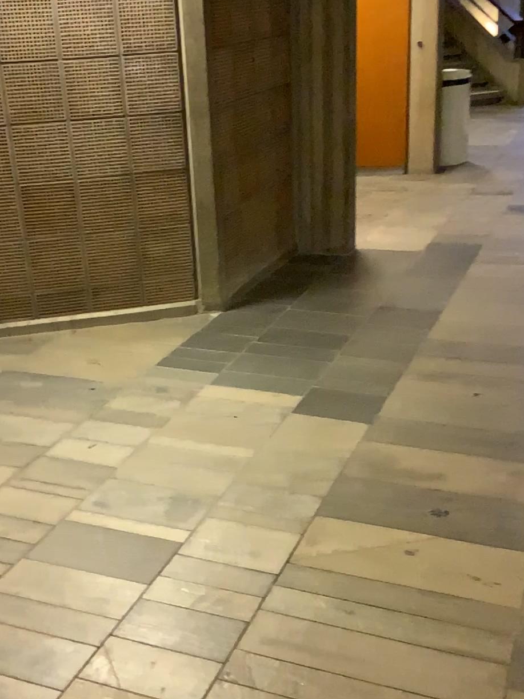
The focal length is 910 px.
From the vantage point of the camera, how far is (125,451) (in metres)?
3.07

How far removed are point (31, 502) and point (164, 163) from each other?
190 centimetres

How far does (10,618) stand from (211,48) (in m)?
2.98

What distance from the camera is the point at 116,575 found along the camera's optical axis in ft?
7.91

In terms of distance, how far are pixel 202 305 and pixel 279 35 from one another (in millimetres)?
1455

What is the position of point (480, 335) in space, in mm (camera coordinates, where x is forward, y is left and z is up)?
(3970, -943, 61)

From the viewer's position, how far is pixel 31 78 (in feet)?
12.6

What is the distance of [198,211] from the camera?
13.9 ft

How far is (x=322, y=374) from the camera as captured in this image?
11.9 ft

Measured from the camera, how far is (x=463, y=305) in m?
4.35

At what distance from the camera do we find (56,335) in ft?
13.6

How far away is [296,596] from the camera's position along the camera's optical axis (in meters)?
2.31

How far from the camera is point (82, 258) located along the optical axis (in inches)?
165

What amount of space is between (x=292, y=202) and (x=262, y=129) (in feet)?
1.51

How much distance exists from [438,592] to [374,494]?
50 centimetres

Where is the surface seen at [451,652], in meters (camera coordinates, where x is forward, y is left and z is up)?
(2.09, -0.43, -0.69)

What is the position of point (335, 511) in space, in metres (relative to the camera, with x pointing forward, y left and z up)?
(2.68, -0.21, -0.47)
